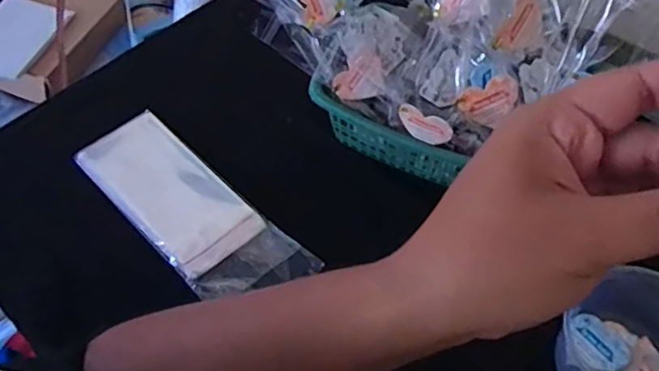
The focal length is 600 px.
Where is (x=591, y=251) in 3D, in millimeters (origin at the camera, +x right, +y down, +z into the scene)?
(90, 23, 206)

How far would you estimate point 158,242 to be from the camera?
48.7 cm

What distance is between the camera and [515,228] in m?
0.212

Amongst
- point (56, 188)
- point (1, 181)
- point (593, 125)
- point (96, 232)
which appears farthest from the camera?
point (96, 232)

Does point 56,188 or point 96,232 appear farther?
point 96,232

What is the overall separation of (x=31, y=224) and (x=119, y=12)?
0.429 metres

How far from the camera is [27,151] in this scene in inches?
24.92

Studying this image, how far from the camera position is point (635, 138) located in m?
0.229

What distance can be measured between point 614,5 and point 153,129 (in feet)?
1.290

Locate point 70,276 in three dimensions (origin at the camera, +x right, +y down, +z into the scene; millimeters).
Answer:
(-369, 130, 853)

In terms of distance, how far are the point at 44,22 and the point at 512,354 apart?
0.894 meters

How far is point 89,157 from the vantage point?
1.763 ft

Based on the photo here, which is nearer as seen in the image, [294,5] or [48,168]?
[294,5]

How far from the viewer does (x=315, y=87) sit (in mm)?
504

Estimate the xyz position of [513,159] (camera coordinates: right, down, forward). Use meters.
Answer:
(0.069, -0.010, 0.224)

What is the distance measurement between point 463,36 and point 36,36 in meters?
0.785

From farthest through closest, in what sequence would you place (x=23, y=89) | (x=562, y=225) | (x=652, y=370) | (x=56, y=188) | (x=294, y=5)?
(x=23, y=89)
(x=56, y=188)
(x=294, y=5)
(x=652, y=370)
(x=562, y=225)

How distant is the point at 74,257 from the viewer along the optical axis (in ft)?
2.714

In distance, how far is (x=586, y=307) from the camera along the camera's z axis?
0.444 meters

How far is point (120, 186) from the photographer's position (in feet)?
1.710

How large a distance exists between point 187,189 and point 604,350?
349mm

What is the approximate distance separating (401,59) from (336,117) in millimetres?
74

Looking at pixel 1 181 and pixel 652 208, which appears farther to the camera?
pixel 1 181
